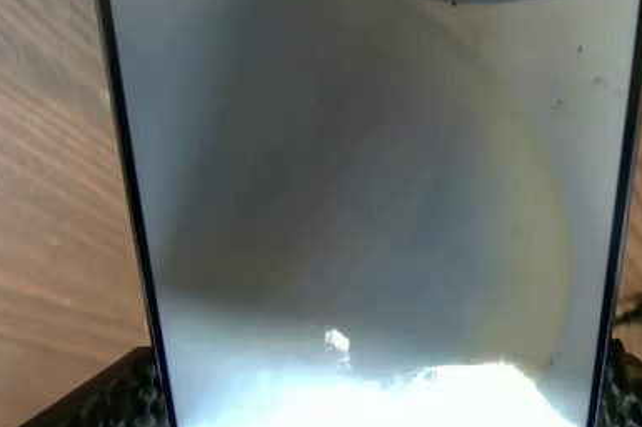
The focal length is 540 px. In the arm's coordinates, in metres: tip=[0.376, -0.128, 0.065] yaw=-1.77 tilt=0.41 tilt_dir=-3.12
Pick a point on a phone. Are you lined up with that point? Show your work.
Phone: pixel (376, 169)
Going straight down, the gripper lands at: (386, 378)
Error right in the image ≈ 0.000 m
Error up in the image ≈ 0.038 m
Image right, in the arm's axes = (cos(yaw), sin(yaw)) = (cos(-1.77), sin(-1.77)) = (-0.198, -0.980)
Image up, in the arm's axes = (-sin(yaw), cos(yaw)) = (0.980, -0.198)
Move = error right × image right + error up × image up = 0.000 × (-0.198, -0.980) + 0.038 × (0.980, -0.198) = (0.037, -0.008) m
New position = tip + move = (0.376, -0.128) + (0.037, -0.008) = (0.413, -0.136) m
Length of the move = √(0.037² + (-0.008)²) = 0.038 m
Lined up (within 0.02 m)? 0.038 ≥ 0.02, so no
